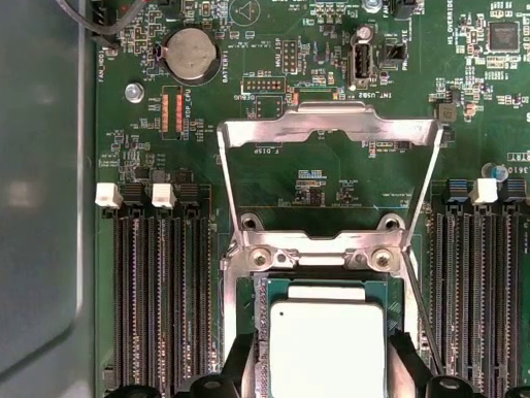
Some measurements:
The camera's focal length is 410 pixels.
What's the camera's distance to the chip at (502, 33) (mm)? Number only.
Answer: 159
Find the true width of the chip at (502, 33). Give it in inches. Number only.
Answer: 0.4
